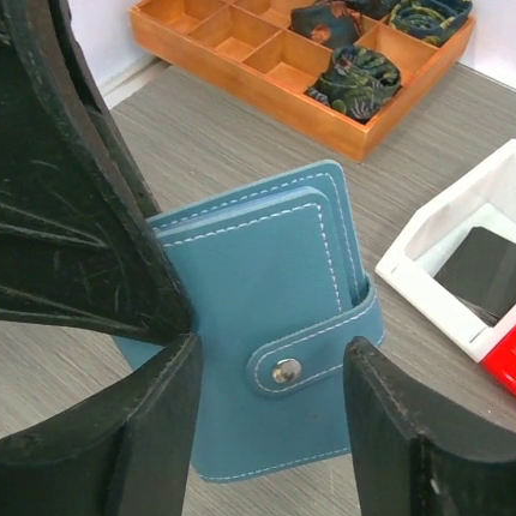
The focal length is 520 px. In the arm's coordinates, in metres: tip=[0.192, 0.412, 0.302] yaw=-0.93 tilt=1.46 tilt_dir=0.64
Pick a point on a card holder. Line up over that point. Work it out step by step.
Card holder: pixel (262, 249)
Where the gripper would land: (269, 362)
Error right in the image ≈ -0.002 m
Error up in the image ≈ 0.022 m
Image right, in the arm's axes = (cos(yaw), sin(yaw)) = (cos(-0.93), sin(-0.93)) = (0.598, -0.802)
Image up, in the arm's axes = (-sin(yaw), cos(yaw)) = (0.802, 0.598)
Move = error right · image right + error up · image up = -0.002 · (0.598, -0.802) + 0.022 · (0.802, 0.598) = (0.016, 0.015) m
Target = tip + move = (0.192, 0.412) + (0.016, 0.015) = (0.208, 0.427) m
Distance to move = √(0.016² + 0.015²) = 0.022 m
Lined up before the move (within 0.02 m)? 0.022 ≥ 0.02, so no
